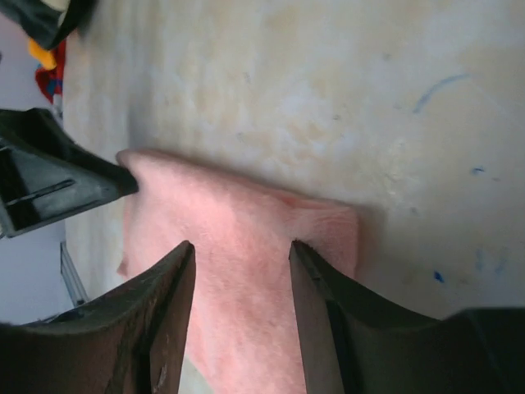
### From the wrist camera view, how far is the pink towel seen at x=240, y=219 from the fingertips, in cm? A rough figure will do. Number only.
3

